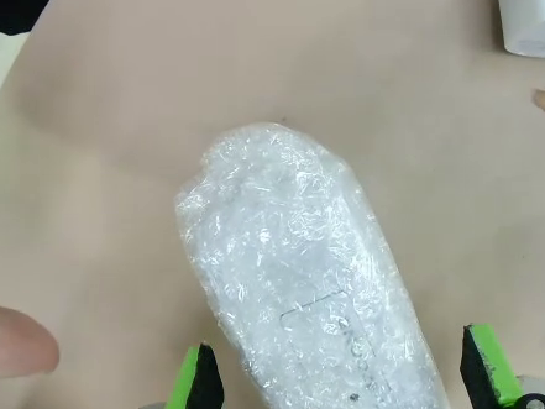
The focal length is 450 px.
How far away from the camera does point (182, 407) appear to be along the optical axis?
0.108 m

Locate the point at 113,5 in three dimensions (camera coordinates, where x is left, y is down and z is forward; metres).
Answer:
(0.083, -0.102, 0.205)

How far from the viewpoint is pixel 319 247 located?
0.121 metres

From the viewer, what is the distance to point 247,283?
12.6cm

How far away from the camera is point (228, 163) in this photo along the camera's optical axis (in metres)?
0.129

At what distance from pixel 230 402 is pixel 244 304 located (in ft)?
0.381

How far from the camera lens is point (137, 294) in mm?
218

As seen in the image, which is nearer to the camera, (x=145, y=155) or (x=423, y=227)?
(x=423, y=227)

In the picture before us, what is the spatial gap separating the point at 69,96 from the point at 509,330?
249 millimetres

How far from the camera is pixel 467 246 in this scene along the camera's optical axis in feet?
0.609

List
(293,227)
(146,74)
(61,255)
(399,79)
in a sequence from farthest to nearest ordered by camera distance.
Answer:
(61,255)
(146,74)
(399,79)
(293,227)

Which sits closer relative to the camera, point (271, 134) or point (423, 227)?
point (271, 134)

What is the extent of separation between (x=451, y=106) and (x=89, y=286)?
20.0 cm

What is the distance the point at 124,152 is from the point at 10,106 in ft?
0.278

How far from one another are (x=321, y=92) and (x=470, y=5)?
0.261ft

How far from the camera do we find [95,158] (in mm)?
215

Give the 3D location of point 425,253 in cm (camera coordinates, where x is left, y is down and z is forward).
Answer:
(-6.8, 2.2, 19.0)

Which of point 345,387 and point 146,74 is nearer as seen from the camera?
point 345,387

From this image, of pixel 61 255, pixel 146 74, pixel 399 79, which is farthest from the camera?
pixel 61 255

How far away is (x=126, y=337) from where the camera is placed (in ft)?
0.732

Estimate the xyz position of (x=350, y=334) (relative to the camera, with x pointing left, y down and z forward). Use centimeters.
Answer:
(-2.2, 3.7, 12.2)

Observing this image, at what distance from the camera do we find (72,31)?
0.211 meters

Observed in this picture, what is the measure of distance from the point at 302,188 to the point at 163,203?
0.354 feet
